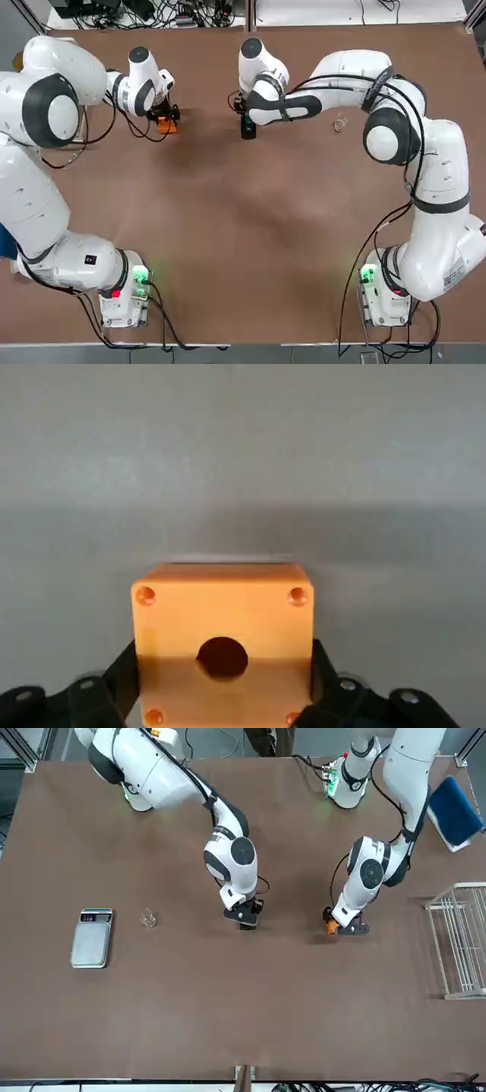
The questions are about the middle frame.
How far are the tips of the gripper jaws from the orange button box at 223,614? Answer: About 0.042 metres
